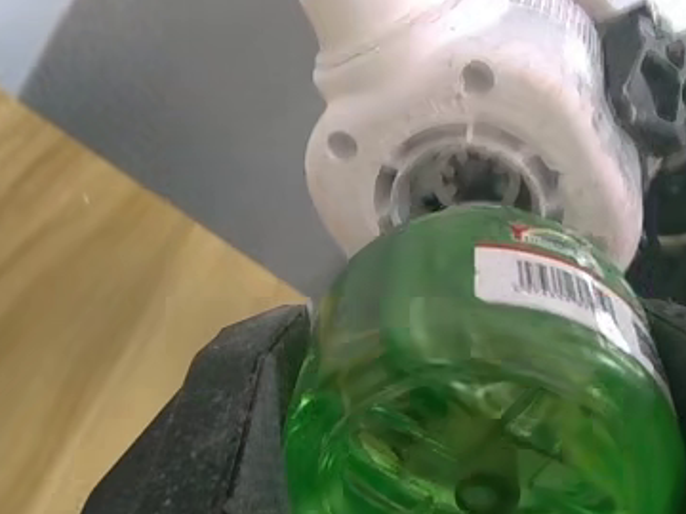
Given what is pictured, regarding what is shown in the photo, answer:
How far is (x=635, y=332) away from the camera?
7.9cm

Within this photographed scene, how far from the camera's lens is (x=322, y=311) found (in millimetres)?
93

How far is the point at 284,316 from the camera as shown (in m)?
0.092

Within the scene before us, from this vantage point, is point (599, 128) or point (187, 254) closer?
point (599, 128)

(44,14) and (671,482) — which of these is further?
(44,14)

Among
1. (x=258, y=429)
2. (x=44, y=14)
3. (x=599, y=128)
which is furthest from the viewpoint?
(x=44, y=14)

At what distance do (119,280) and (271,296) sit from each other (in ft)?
0.378

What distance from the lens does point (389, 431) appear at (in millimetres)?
80

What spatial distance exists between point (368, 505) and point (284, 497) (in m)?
0.010

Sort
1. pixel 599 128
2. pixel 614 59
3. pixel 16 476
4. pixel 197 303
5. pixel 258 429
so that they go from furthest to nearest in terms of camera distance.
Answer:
pixel 197 303 > pixel 16 476 > pixel 614 59 > pixel 599 128 > pixel 258 429

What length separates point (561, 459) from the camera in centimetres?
7.8

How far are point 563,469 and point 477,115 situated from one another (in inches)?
2.56

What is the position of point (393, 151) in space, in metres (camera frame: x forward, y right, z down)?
(0.132, 0.009, -0.019)

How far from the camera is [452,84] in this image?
4.82 inches

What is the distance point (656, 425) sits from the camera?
0.074m

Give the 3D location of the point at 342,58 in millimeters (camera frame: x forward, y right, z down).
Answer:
(130, 0, -34)

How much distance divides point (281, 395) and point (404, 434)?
0.014 metres

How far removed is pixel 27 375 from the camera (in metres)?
0.352

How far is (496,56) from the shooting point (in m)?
0.120

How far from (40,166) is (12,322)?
0.134 meters

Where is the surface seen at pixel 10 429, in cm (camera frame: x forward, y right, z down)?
(32.7, -13.9, 7.2)

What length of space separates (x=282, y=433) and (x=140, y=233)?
0.417m

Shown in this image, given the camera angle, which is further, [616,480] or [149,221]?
[149,221]
